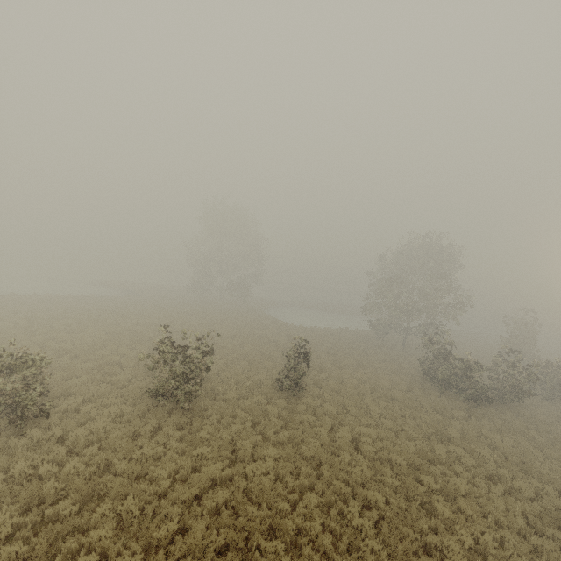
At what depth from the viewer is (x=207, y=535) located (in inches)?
290

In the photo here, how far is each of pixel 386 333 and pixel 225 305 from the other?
81.7 ft

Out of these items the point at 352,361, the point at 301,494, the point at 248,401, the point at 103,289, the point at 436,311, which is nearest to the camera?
the point at 301,494

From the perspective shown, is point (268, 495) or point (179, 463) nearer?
point (268, 495)

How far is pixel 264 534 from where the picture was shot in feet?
25.2

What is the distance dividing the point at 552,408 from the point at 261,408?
23.1 meters

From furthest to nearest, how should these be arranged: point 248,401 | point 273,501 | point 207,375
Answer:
1. point 207,375
2. point 248,401
3. point 273,501

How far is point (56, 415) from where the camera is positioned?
11.2m

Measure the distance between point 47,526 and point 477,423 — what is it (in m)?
20.3

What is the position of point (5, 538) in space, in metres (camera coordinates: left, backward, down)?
(6.64, -6.78, 6.24)

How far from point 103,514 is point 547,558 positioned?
42.0 ft

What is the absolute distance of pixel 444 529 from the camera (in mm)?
8945

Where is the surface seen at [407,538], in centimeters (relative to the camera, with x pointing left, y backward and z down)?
(-352, -780, 718)

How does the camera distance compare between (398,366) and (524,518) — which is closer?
(524,518)

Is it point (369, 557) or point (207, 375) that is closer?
point (369, 557)

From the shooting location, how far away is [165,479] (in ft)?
29.6

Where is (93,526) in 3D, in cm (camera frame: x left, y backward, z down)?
(481, -721, 632)

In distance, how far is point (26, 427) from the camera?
33.3 feet

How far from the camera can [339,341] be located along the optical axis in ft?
110

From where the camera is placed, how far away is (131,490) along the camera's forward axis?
808 cm

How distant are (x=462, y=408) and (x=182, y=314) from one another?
28256mm
